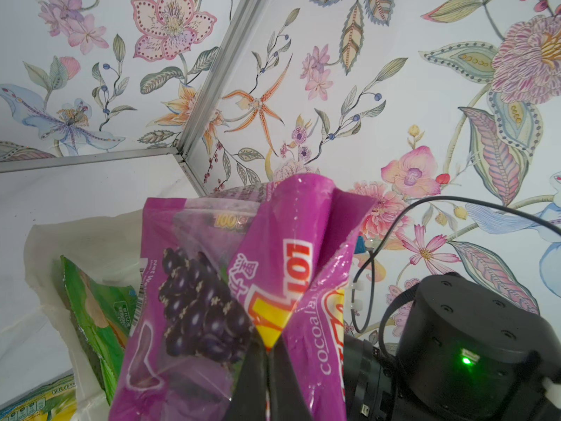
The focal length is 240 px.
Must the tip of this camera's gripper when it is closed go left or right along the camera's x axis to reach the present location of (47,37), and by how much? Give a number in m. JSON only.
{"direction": "left", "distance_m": 0.365}

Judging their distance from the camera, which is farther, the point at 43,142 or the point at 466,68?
the point at 43,142

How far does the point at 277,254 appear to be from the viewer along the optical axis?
0.09 m

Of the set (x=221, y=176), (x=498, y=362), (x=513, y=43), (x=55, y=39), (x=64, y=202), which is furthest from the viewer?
(x=221, y=176)

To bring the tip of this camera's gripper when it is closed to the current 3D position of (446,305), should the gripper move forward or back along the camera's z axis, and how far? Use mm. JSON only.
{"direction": "forward", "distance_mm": 52}

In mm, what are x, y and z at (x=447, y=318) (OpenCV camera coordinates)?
(94, 57, 140)

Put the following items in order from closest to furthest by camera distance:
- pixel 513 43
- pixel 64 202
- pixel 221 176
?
pixel 513 43, pixel 64 202, pixel 221 176

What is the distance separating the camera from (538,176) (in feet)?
1.15

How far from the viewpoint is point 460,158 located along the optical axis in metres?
0.39

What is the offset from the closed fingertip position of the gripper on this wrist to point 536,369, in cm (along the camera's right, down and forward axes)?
(13.0, 2.4, 2.8)

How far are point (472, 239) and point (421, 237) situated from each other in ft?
0.23

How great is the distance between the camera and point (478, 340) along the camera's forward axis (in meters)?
0.13

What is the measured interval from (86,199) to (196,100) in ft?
1.18

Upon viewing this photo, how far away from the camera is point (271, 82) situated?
0.54 m

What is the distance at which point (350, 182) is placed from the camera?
1.627ft

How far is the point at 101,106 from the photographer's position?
48.9cm

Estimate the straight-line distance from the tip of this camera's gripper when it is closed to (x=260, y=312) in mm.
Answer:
19

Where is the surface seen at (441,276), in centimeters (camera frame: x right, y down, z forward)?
(11.0, 4.2, 17.0)

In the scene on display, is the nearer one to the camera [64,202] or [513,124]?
[513,124]

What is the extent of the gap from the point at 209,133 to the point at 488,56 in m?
0.61

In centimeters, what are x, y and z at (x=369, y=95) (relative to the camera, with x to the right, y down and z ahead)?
(16.1, -19.6, 43.6)

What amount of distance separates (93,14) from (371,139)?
516 millimetres

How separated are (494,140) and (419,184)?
0.367ft

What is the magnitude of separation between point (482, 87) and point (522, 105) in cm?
5.2

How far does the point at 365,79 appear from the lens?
43.4 cm

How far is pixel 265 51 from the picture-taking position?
52.6cm

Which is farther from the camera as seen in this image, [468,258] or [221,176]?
[221,176]
